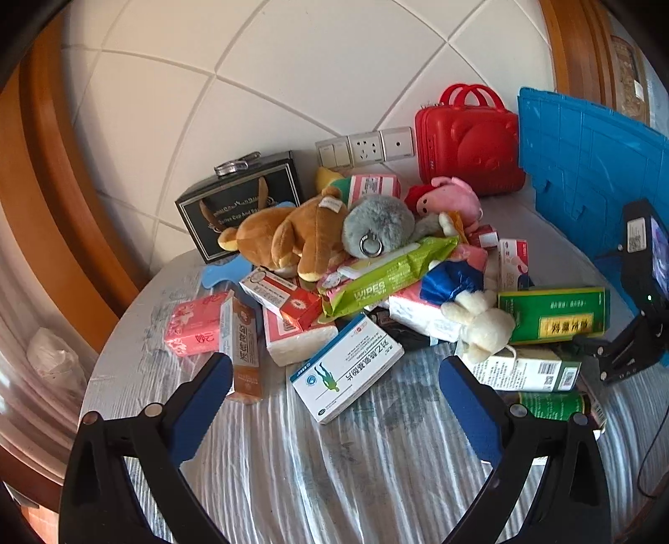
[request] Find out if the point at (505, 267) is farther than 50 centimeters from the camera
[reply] No.
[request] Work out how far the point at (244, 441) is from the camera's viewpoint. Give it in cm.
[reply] The depth is 24.6 centimeters.
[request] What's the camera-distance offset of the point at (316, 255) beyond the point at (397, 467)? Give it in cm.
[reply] The point at (316, 255) sits 8.7 centimeters further back.
